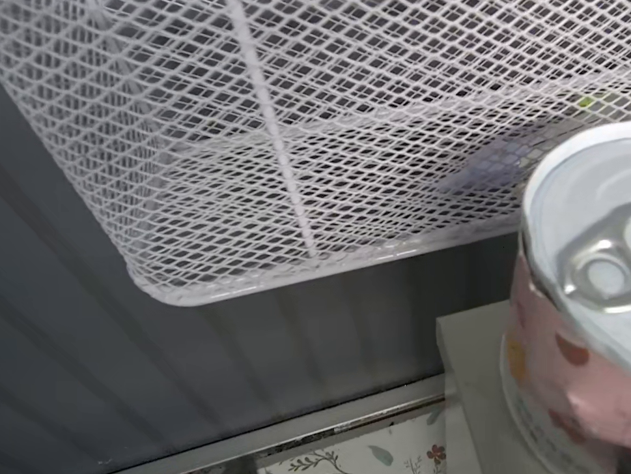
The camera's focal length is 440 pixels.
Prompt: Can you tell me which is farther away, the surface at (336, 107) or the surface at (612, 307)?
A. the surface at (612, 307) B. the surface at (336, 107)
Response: B.

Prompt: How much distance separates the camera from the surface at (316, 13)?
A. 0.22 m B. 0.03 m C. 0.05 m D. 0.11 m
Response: D.

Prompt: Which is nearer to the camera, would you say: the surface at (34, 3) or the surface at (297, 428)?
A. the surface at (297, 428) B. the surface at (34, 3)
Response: B.

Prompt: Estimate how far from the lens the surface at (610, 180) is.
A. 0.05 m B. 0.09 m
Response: B.

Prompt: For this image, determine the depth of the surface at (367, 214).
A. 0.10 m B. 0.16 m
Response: B.

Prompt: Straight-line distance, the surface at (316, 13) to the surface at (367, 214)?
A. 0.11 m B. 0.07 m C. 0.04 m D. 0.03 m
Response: B.

